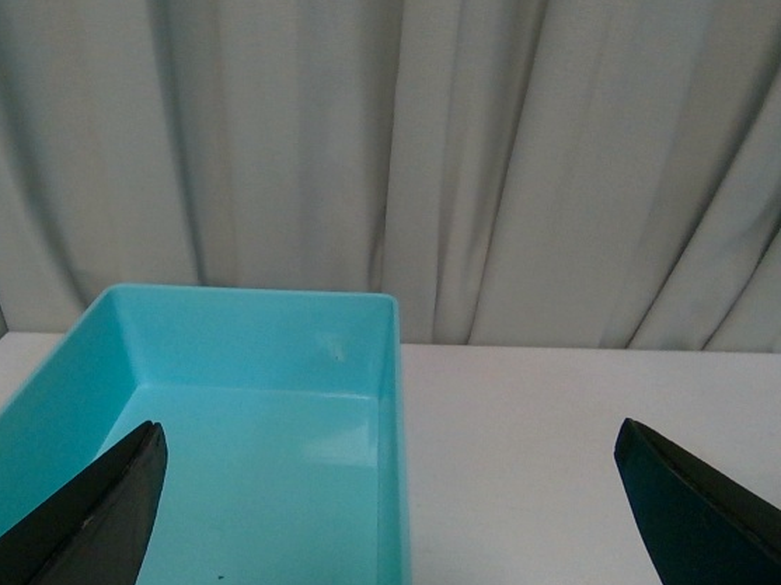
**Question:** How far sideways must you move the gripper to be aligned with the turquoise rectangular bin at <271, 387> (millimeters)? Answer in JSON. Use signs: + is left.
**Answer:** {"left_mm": 62}

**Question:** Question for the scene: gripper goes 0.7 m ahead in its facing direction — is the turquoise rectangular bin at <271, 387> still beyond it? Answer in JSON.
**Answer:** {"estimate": false}

